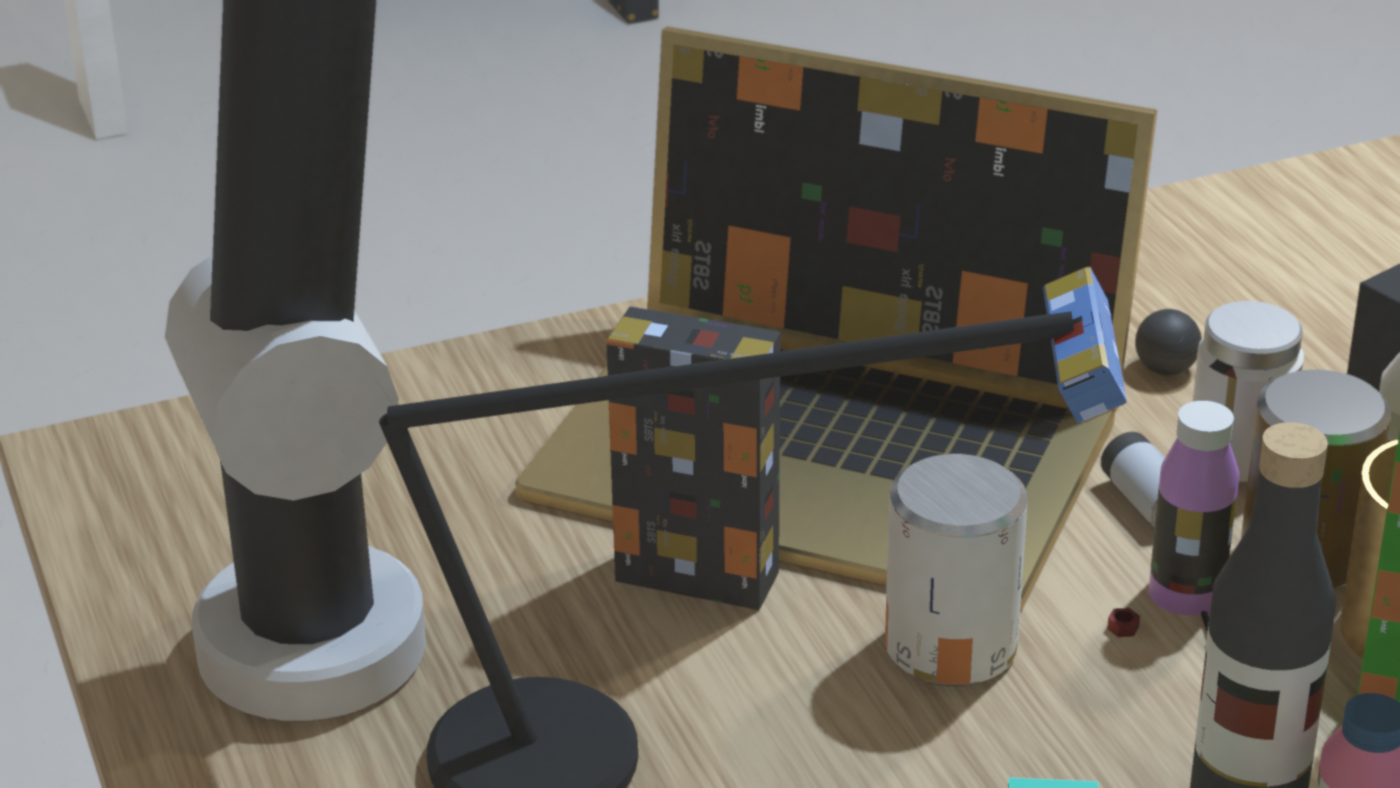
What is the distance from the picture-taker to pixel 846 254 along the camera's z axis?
1733 mm

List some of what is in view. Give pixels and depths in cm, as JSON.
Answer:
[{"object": "bottle", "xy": [1269, 630], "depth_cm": 131.5}, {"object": "can", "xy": [954, 569], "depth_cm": 144.9}]

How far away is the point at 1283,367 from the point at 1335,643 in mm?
178

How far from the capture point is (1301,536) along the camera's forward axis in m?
1.301

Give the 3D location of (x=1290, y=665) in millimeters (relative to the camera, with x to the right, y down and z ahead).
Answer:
(288, 132, 1326)

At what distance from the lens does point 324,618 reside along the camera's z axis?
1.474 m

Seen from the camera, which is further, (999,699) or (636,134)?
(636,134)

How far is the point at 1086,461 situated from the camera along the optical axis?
165.5cm

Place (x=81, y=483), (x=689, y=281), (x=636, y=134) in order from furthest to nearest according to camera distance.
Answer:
(x=636, y=134), (x=689, y=281), (x=81, y=483)

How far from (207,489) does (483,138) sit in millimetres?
2153

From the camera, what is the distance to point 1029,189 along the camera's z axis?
167.0cm

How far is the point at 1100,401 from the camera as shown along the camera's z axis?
4.127 ft

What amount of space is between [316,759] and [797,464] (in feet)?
1.201

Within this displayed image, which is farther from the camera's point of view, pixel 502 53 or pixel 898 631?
pixel 502 53

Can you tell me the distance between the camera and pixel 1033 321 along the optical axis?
1285 mm

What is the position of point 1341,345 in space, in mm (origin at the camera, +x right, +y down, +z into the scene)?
(421, -32, 1782)

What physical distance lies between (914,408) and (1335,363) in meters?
0.286

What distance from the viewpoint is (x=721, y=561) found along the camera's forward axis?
5.069 feet
